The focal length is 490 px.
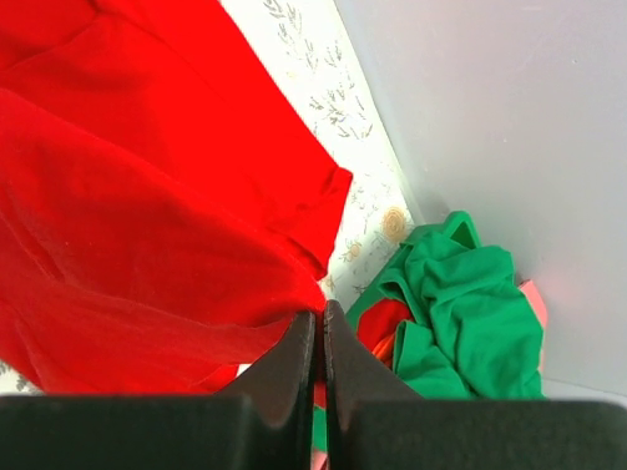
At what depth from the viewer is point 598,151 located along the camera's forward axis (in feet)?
1.380

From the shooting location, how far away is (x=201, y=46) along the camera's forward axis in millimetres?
373

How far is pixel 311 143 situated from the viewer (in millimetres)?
446

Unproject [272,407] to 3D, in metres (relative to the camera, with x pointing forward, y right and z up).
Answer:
(0.072, -0.006, -0.026)

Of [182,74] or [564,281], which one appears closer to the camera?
[182,74]

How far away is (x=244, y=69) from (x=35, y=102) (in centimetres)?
15.9

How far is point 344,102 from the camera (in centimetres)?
48.1

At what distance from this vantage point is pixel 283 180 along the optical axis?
416 mm

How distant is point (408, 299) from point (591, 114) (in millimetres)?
221

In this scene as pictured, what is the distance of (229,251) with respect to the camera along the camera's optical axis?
0.182 meters

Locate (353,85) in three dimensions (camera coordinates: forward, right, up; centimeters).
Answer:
(49.0, 4.0, 14.8)

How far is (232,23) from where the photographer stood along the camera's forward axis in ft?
1.280

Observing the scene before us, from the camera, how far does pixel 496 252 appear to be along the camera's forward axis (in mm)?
451

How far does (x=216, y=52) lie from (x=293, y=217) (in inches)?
5.68

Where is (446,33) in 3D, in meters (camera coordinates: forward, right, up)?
(0.446, 0.122, 0.184)

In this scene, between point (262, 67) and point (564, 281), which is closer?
point (262, 67)

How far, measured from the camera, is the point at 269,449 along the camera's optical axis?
4.4 centimetres

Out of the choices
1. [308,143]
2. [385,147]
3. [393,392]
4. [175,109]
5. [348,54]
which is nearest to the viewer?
[393,392]

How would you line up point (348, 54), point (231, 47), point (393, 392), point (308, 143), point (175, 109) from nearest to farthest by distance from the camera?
point (393, 392)
point (175, 109)
point (231, 47)
point (308, 143)
point (348, 54)

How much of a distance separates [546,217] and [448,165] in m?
0.114

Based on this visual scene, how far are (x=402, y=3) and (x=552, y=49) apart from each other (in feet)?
0.467

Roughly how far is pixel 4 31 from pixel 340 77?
0.281 metres
